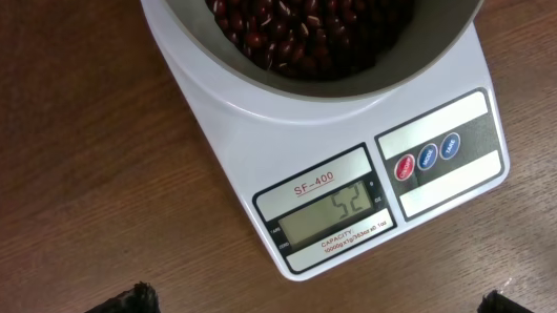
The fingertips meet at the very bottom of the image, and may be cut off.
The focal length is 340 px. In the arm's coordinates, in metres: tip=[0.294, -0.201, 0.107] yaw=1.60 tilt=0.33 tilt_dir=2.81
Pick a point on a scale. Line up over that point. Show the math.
Scale: pixel (348, 170)
Spot straight below the gripper: (301, 223)
Gap right in the picture: about 0.026 m
Gap up in the picture: about 0.029 m
Picture right, in the arm's axes = (cos(yaw), sin(yaw)) = (cos(1.60), sin(1.60)) = (-0.029, 1.000)
Picture up, in the arm's axes = (-sin(yaw), cos(yaw)) = (-1.000, -0.029)
Move = gap right * picture right + gap up * picture up = 0.026 * (-0.029, 1.000) + 0.029 * (-1.000, -0.029) = (-0.030, 0.025) m
Goal = tip + move = (0.294, -0.201) + (-0.030, 0.025) = (0.264, -0.176) m
Distance to move = sqrt((-0.030)^2 + 0.025^2) = 0.039 m
Lined up to begin with (within 0.02 m)? 0.039 >= 0.02, so no
